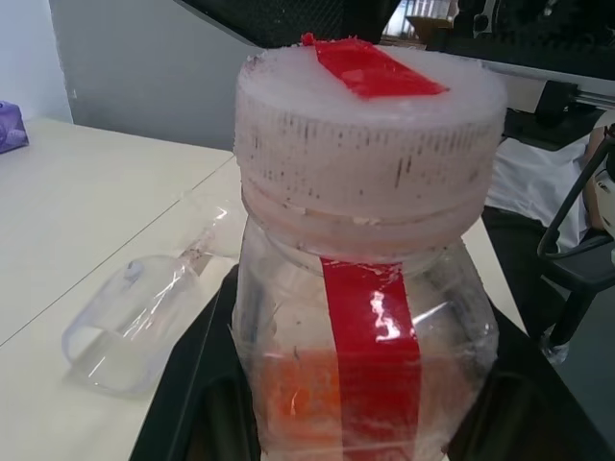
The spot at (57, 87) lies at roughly 73.9 cm from the camera.
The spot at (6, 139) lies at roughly 54.9 cm from the camera.
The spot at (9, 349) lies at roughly 26.2 cm from the camera.
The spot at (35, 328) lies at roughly 27.9 cm from the camera.
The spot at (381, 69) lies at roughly 6.4 cm from the camera.
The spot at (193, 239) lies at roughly 39.9 cm from the camera.
